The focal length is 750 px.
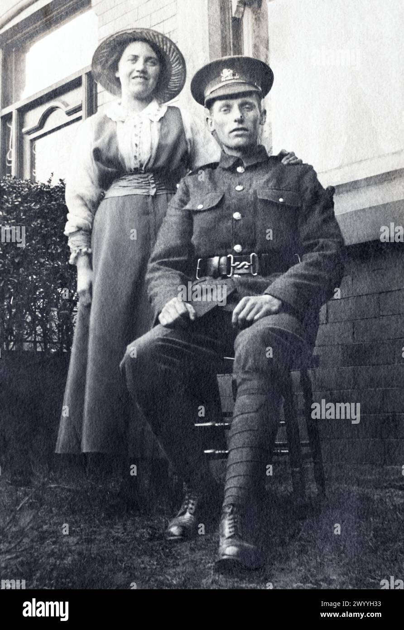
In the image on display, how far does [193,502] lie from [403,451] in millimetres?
883

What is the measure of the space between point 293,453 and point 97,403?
0.89m

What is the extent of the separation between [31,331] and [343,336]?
1.40 m

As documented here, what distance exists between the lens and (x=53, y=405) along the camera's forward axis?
130 inches

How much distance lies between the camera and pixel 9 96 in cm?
378

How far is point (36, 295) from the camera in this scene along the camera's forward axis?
11.5ft

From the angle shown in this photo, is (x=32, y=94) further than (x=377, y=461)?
Yes

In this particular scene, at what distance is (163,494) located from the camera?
10.3ft

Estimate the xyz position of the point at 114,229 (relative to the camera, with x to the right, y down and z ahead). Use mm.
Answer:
(-398, -390, 3389)

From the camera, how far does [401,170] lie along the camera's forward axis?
3.18 m

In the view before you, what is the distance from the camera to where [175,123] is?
3.44 metres

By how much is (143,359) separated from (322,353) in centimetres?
76

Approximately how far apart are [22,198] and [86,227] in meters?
0.36

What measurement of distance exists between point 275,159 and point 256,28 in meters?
0.66

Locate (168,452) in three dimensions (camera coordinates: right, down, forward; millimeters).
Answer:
(-142, 577, 3141)

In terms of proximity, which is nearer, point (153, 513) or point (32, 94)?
point (153, 513)

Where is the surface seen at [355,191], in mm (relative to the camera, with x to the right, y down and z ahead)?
(669, -537, 3246)

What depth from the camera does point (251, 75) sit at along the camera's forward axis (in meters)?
3.32

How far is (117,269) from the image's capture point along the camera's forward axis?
3.36m

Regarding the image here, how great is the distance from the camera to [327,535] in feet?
9.70

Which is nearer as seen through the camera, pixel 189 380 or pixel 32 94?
pixel 189 380
